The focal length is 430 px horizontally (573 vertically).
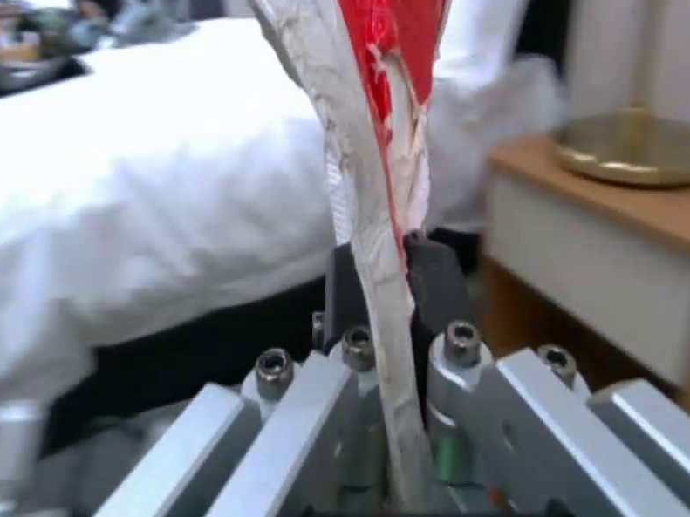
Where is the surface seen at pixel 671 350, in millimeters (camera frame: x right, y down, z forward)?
(435, 91, 567)

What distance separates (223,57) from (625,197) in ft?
2.770

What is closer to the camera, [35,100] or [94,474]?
[94,474]

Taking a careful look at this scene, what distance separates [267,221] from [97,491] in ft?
1.453

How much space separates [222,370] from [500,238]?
55.2cm

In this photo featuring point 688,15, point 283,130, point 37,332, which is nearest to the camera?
point 37,332

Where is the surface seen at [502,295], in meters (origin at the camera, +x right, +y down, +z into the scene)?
(0.339, 0.060, 0.918)

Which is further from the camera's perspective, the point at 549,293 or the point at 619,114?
the point at 619,114

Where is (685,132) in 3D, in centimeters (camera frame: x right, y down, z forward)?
(57.3, -15.9, 70.7)

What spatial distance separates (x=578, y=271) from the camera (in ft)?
2.214

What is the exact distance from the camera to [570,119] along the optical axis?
1.013m

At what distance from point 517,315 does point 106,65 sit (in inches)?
44.30

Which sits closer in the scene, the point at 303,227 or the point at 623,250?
the point at 623,250

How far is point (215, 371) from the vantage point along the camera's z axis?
753 millimetres

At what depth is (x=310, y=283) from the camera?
2.528 feet

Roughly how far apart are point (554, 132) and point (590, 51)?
9.30 inches

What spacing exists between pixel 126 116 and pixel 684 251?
0.791 m

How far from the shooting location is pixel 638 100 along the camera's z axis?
0.682m

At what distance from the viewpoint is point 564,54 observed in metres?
0.988

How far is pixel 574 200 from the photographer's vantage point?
656mm

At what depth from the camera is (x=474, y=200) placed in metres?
0.905

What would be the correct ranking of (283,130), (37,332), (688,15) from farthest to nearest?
(688,15), (283,130), (37,332)

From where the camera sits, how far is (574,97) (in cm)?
100.7
